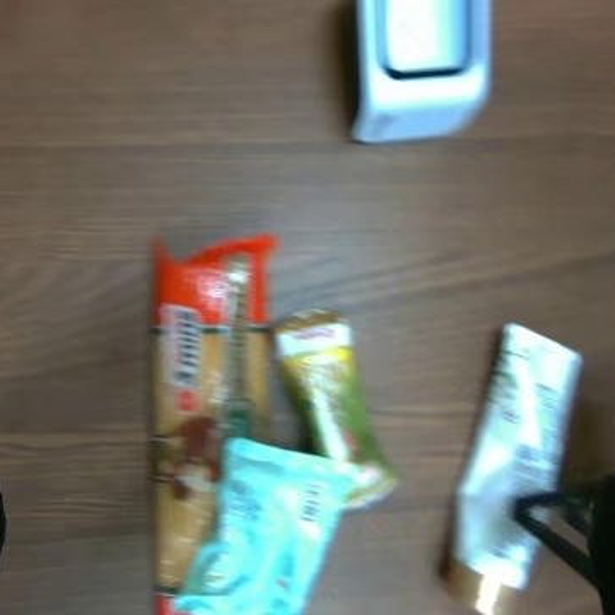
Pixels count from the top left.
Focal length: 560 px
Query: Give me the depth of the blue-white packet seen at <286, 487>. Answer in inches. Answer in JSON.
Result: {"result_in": 14.0}
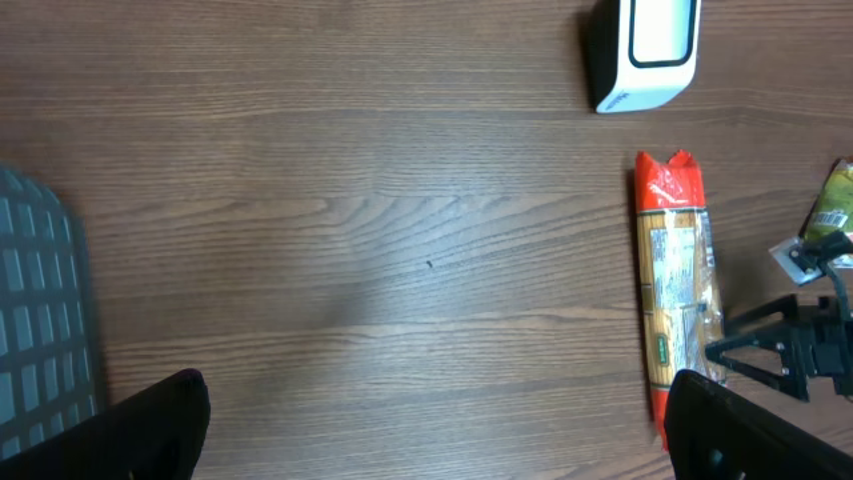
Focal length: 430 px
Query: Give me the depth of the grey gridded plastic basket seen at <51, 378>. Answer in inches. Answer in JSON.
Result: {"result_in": 11.1}
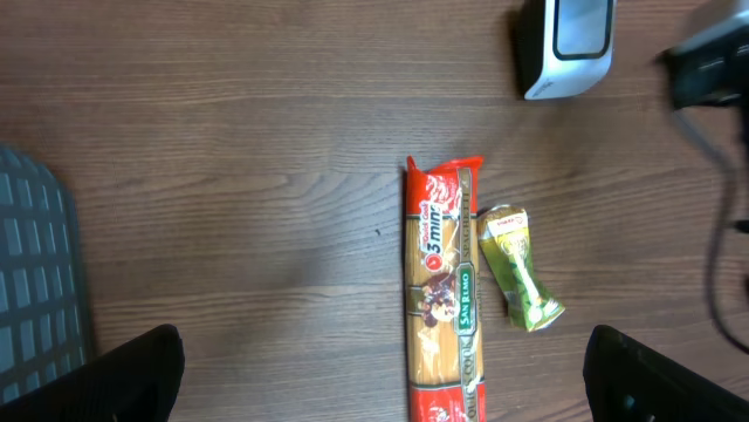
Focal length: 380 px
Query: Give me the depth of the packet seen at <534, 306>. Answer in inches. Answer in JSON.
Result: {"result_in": 15.6}
